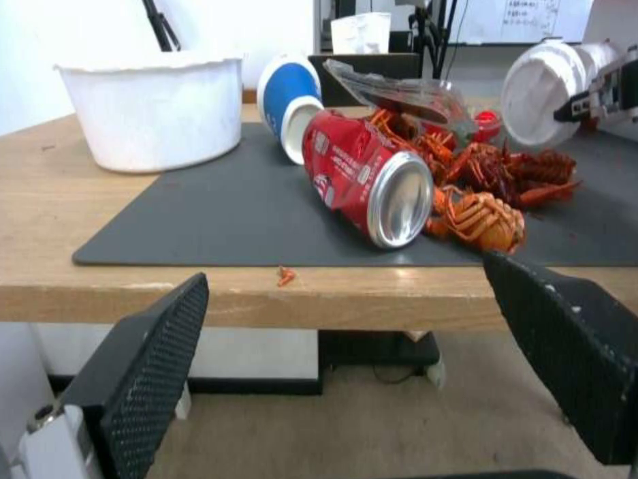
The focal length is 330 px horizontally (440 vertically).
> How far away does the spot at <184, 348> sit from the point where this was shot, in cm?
roughly 9.8 centimetres
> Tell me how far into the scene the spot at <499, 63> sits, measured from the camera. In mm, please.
roughly 2670 millimetres
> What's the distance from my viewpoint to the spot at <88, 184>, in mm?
roughly 363 millimetres
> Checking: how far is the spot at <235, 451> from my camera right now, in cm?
roughly 101.7 centimetres
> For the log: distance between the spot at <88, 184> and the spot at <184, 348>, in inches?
roughly 13.8 inches
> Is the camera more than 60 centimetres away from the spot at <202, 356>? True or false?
true
